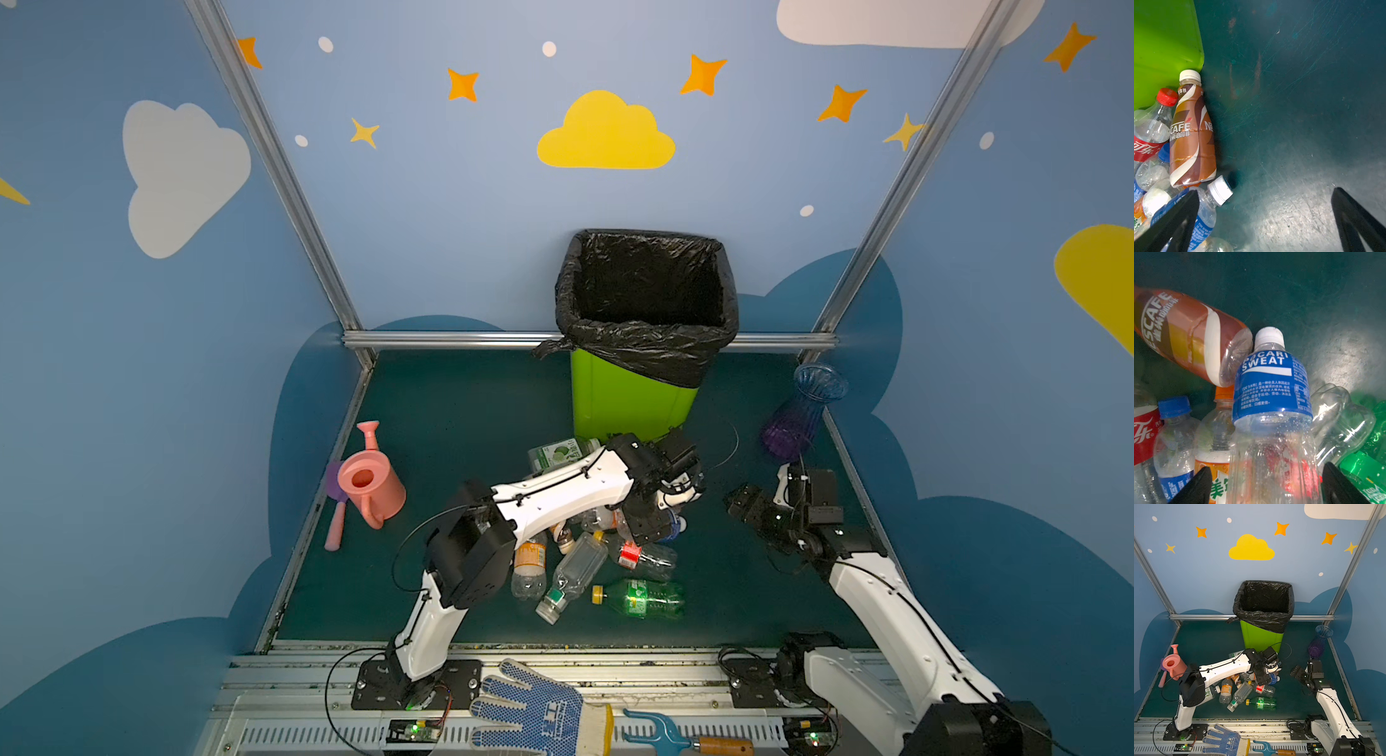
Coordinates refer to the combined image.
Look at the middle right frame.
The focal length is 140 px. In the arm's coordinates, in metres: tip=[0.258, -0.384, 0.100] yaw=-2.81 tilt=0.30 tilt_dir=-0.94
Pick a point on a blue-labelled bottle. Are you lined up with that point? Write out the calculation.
Blue-labelled bottle: at (1272, 387)
Where the gripper would land: (1269, 418)
Gap right in the image ≈ 0.006 m
Gap up in the image ≈ 0.051 m
Image right, in the arm's axes = (cos(yaw), sin(yaw)) = (cos(-2.81), sin(-2.81)) = (-0.946, -0.326)
Image up, in the arm's axes = (-sin(yaw), cos(yaw)) = (0.326, -0.946)
Move = gap right × image right + gap up × image up = 0.006 × (-0.946, -0.326) + 0.051 × (0.326, -0.946) = (0.011, -0.050) m
New position = tip + move = (0.258, -0.384) + (0.011, -0.050) = (0.269, -0.434) m
Length of the move = √(0.011² + (-0.050)²) = 0.051 m
Lined up (within 0.02 m)? 0.051 ≥ 0.02, so no
